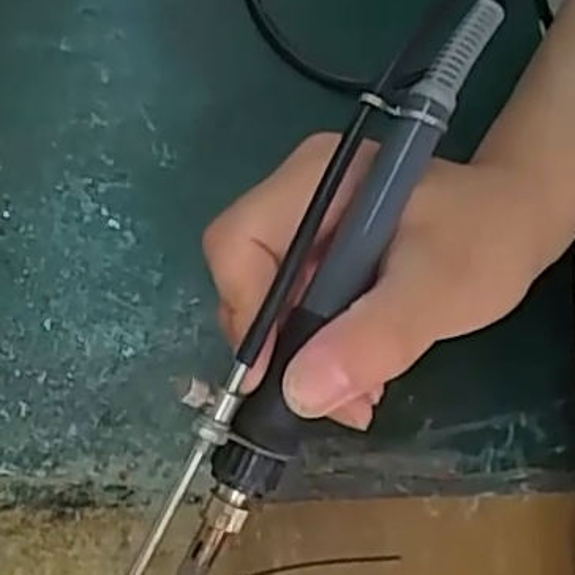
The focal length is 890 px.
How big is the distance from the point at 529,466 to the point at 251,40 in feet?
0.653

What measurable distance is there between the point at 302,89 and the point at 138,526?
19.1 centimetres

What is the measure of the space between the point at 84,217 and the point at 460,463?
16.8 centimetres

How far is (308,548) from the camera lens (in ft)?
1.013

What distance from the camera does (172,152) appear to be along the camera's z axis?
36.2 centimetres

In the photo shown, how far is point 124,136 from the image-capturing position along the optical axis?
0.357 metres

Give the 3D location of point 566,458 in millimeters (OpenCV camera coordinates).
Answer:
(98, 62, 339)

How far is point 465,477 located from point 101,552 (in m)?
0.133

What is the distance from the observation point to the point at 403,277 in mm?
246

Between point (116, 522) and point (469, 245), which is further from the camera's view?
point (116, 522)

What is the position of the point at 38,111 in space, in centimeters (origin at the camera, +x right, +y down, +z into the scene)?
(-10.1, -7.1, 35.3)

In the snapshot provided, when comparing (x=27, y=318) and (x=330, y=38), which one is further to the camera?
(x=330, y=38)

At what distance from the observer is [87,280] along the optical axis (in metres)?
0.335

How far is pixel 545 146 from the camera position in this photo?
30.4 centimetres

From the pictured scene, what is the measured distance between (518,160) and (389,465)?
114 mm

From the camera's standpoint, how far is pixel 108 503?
0.304 m

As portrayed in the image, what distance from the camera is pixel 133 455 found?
31.5cm

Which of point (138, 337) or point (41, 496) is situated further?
point (138, 337)

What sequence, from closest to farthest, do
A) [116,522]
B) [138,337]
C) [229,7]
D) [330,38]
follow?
[116,522] → [138,337] → [229,7] → [330,38]

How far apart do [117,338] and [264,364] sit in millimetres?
101

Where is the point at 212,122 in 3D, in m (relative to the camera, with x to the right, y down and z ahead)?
(-0.032, -0.068, 0.371)

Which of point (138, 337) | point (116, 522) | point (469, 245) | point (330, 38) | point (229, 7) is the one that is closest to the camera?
point (469, 245)

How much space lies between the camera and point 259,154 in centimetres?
37.0
